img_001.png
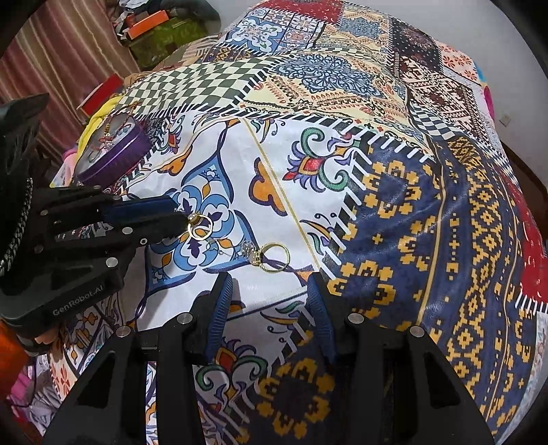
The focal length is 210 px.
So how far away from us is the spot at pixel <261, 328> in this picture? 11.6 cm
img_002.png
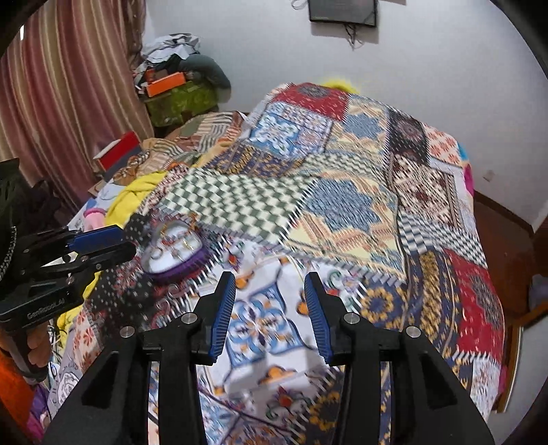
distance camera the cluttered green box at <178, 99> 122.8 cm
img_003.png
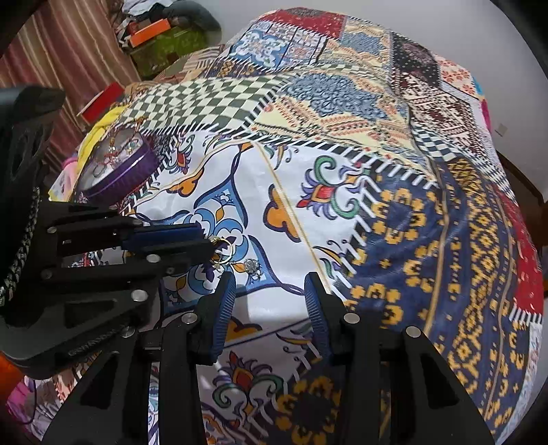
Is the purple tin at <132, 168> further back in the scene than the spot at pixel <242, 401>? yep
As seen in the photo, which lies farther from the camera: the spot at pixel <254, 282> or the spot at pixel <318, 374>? the spot at pixel <254, 282>
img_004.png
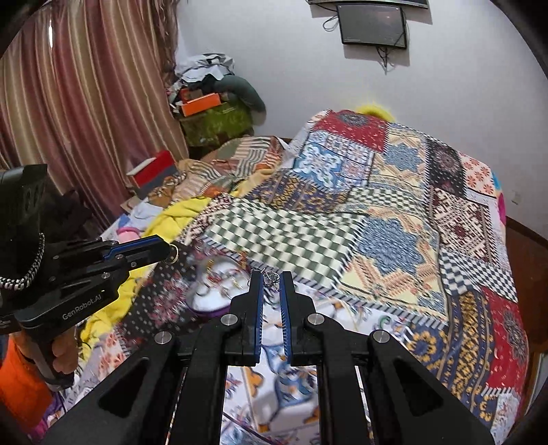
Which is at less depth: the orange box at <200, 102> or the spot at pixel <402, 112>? the spot at pixel <402, 112>
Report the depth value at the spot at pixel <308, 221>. 35.9 cm
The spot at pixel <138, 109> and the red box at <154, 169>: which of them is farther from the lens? the spot at pixel <138, 109>
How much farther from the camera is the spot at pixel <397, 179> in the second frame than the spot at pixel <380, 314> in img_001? 37.0 cm
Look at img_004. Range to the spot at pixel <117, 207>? 142.3 cm
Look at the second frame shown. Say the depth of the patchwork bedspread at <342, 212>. 31.6 cm
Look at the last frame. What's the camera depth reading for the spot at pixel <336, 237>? 31.3 cm
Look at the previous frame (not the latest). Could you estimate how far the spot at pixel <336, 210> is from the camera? 14.0 cm
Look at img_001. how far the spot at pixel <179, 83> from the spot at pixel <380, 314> 33.2 cm
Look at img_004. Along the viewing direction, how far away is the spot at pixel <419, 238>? 31.5 cm
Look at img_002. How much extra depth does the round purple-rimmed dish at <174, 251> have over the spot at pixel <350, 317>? 20.2 cm
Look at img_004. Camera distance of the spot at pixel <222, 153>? 110.9 cm
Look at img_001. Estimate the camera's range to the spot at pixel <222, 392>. 9.4 cm
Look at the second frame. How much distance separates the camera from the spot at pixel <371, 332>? 6.6 cm
